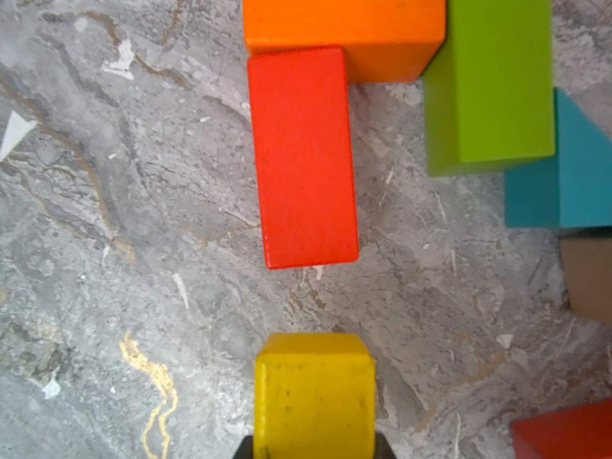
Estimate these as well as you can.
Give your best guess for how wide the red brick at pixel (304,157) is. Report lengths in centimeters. 2.9cm.
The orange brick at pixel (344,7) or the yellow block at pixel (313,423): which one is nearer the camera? The yellow block.
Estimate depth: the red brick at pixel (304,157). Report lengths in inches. 4.1in.
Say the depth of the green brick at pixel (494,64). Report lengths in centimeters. 10.1cm.
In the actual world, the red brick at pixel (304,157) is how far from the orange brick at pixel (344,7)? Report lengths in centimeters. 4.2cm.
